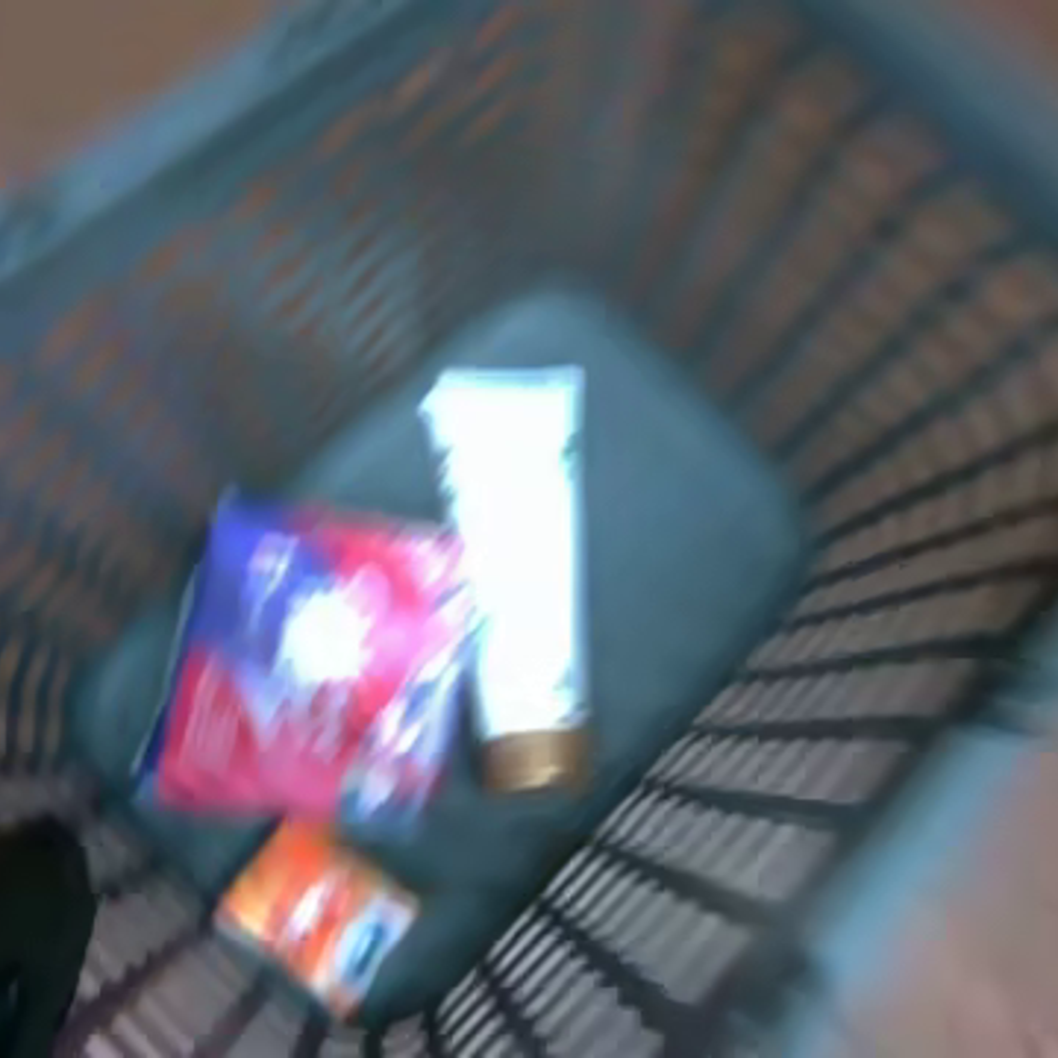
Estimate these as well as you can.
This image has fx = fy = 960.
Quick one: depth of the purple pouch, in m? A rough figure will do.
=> 0.41 meters
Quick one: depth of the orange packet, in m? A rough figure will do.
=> 0.42 meters
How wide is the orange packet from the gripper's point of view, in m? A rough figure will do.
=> 0.07 meters
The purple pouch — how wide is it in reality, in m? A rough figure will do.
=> 0.12 meters
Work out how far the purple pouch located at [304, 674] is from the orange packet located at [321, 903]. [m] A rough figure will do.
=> 0.10 meters
